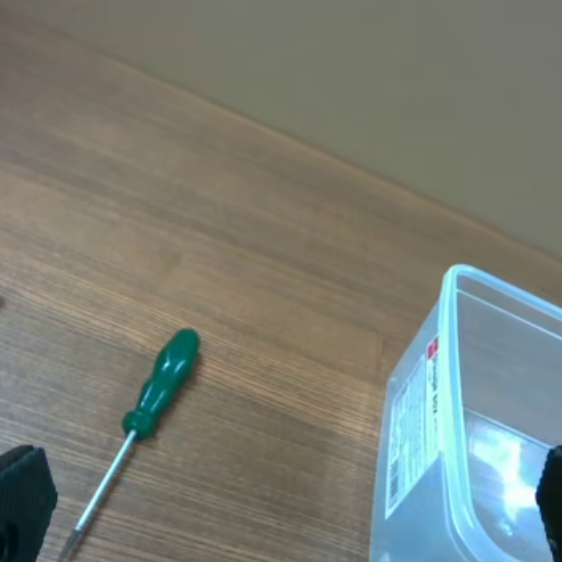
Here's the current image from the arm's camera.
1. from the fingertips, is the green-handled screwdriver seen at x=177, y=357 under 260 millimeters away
Yes
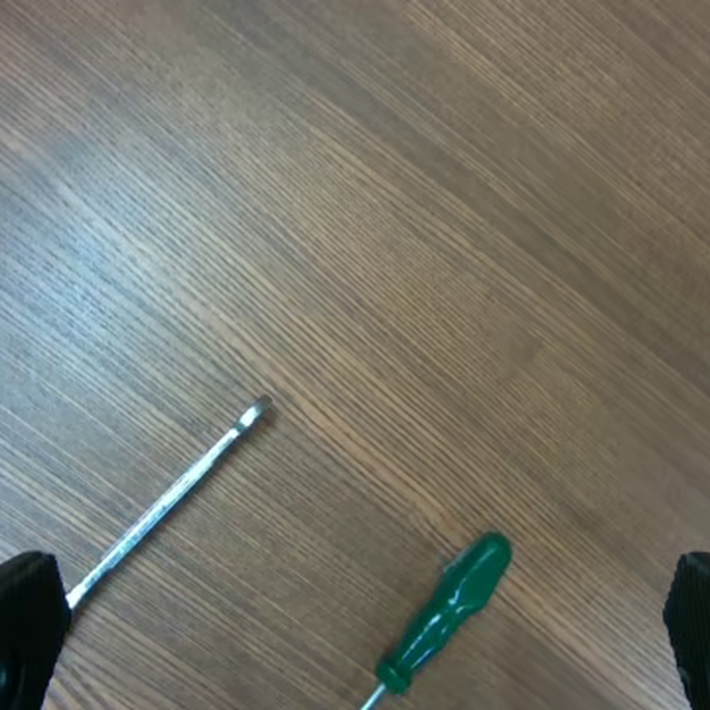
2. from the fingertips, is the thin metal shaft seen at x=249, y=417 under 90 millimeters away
No
